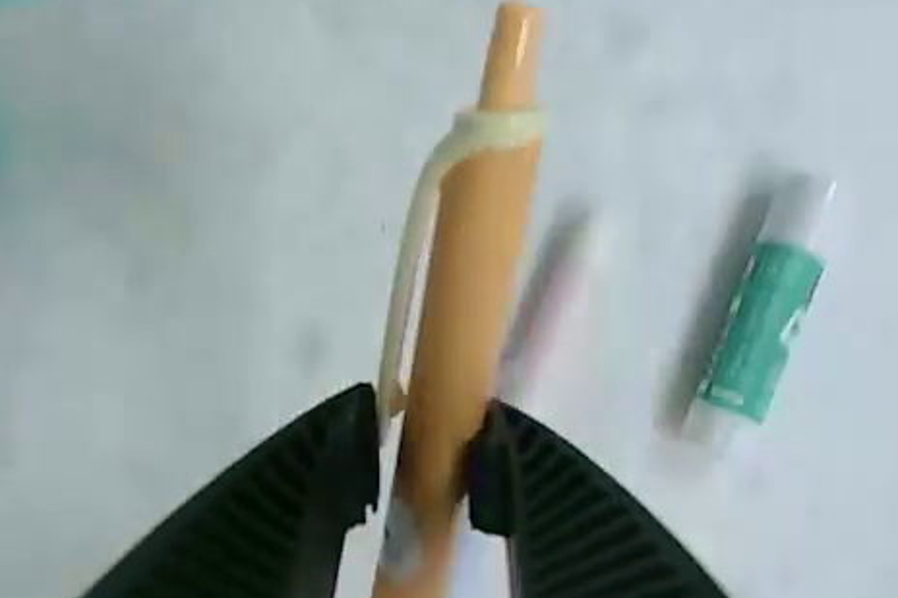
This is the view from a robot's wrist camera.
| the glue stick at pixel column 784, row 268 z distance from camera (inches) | 9.0 |
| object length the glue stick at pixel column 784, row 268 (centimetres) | 7.9 |
